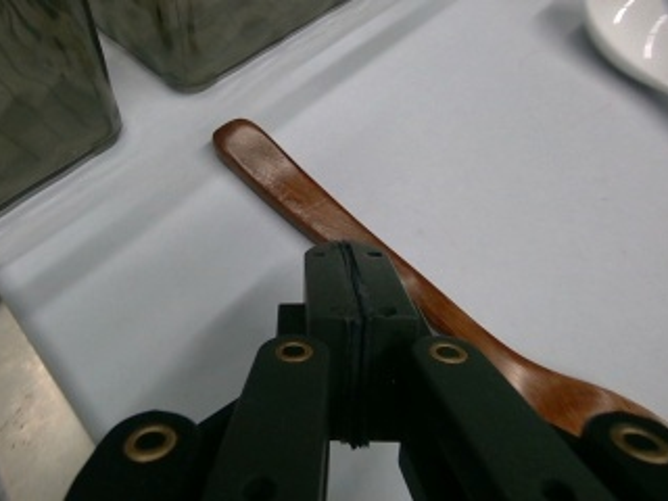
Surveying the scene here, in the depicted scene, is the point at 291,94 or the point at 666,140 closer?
the point at 291,94

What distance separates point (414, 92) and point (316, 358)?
0.457 feet

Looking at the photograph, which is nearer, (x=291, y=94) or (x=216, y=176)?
(x=216, y=176)

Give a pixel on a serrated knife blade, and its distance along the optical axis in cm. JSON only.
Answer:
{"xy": [1, 366], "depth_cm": 10.2}

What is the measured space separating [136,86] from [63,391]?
4.18 inches

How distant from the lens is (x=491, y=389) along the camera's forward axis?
0.205 feet

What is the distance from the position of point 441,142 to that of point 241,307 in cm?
9.6

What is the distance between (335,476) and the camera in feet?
0.355

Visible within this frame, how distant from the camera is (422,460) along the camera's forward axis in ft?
0.224

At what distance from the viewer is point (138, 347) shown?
11.4 cm

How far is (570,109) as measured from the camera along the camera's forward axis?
190 mm

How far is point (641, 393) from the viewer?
0.439 ft

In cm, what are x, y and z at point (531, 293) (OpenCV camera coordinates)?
(6.0, 1.3, 14.4)

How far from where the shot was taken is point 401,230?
0.147 meters

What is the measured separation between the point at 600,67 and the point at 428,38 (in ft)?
0.255

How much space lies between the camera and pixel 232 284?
0.127m

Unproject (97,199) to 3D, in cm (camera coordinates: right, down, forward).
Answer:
(-7.2, -1.6, 13.3)

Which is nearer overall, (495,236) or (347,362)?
(347,362)
